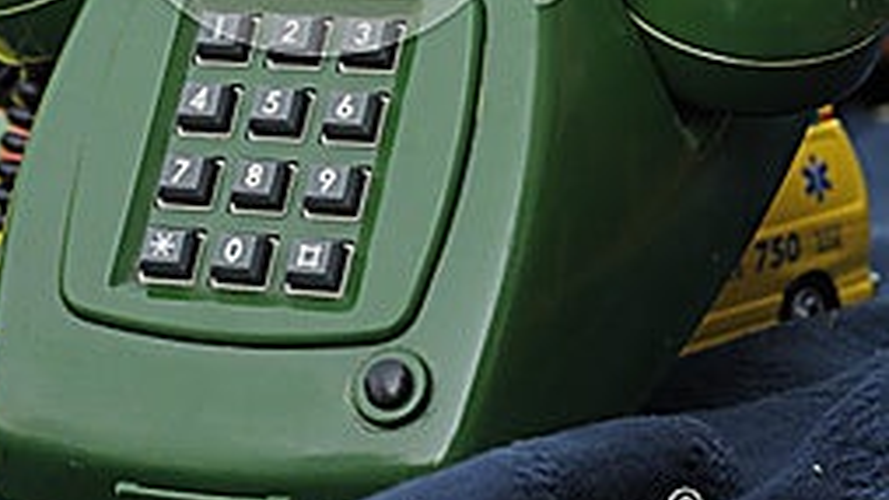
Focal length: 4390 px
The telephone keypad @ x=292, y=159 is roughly 2 inches across.
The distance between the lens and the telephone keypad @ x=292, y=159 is 39 inches.
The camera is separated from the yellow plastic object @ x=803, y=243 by 43 inches.
